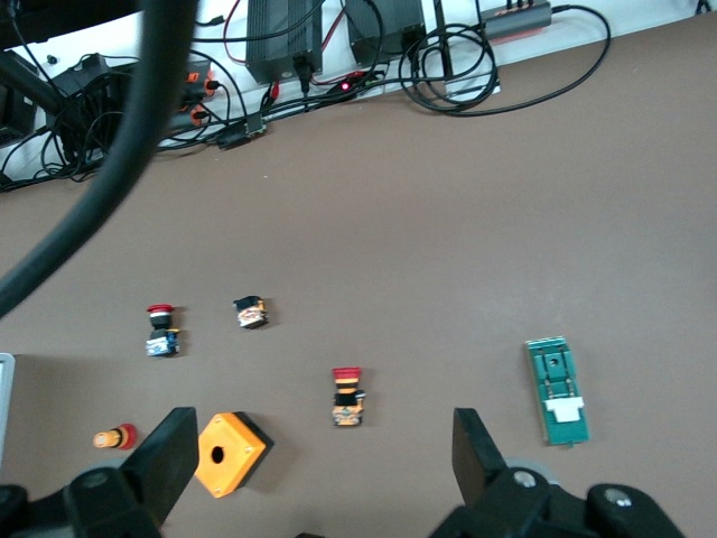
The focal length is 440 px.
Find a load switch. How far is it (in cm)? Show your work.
Position in the image: (556, 392)
Opposite edges: (547, 338), (569, 445)
Apparent size = sqrt((569 - 547)^2 + (445 - 338)^2) = 109 px
True size: about 12.1 cm
Distance = focal length * true size / apparent size = 440 * 12.1 / 109 = 48.8 cm
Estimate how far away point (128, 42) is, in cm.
87.8
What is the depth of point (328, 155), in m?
0.696
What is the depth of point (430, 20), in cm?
70.3
